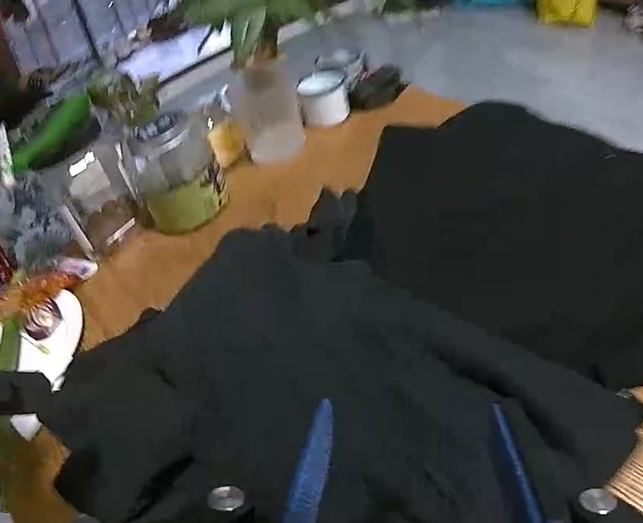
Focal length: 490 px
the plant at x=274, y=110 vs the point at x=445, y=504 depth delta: 13.4 inches
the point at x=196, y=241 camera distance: 20.2 inches
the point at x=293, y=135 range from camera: 23.1 inches
